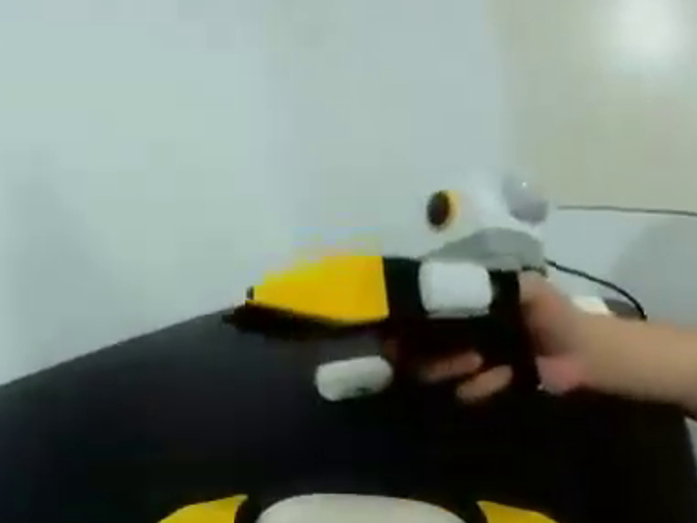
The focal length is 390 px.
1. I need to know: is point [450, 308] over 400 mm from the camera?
No
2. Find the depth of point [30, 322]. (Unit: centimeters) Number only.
41.8
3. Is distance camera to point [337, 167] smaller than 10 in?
No
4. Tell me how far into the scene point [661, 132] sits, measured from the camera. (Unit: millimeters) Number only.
446
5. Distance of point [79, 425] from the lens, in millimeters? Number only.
243
